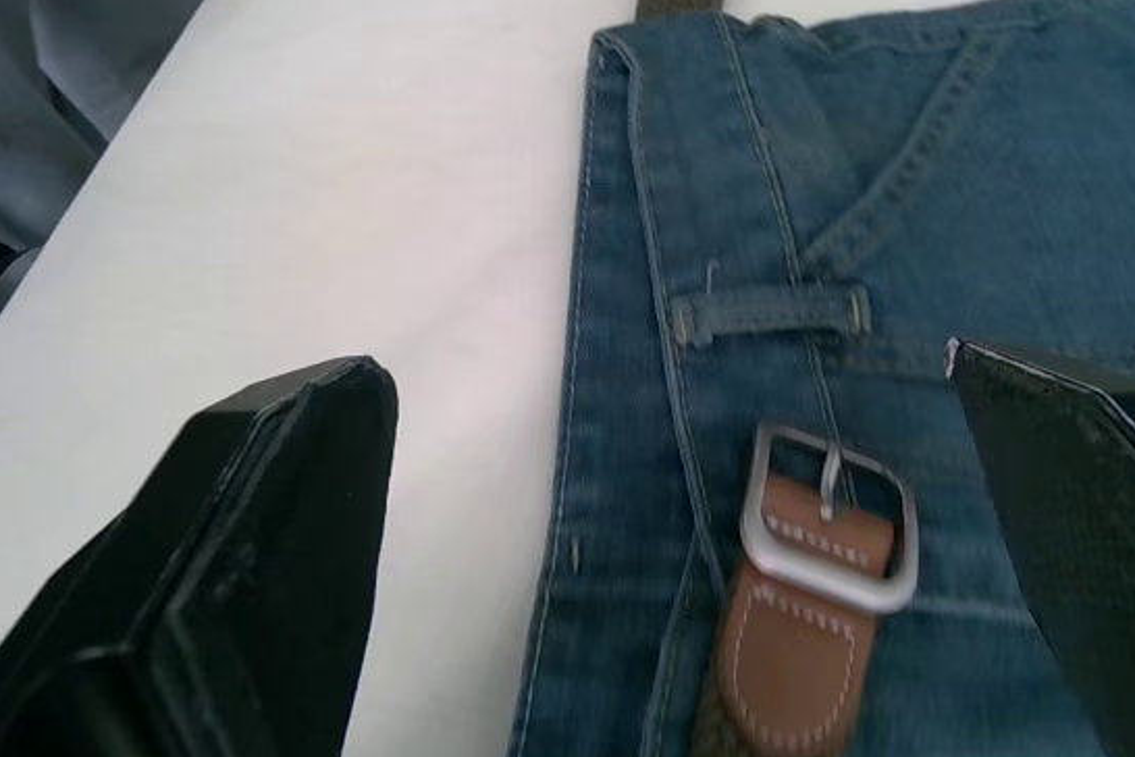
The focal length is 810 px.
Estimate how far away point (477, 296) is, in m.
0.202
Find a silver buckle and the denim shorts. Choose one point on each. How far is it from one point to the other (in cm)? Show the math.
Silver buckle: at (786, 564), depth: about 12.9 cm
Denim shorts: at (1050, 169), depth: about 20.7 cm
Offset across the image: about 11.3 cm
Depth offset = 20.7 - 12.9 = 7.8 cm
Total distance = sqrt(offset across the image^2 + depth offset^2) = sqrt(11.3^2 + 7.8^2) = 13.7 cm
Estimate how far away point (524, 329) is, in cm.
19.7
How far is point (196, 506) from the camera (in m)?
0.061
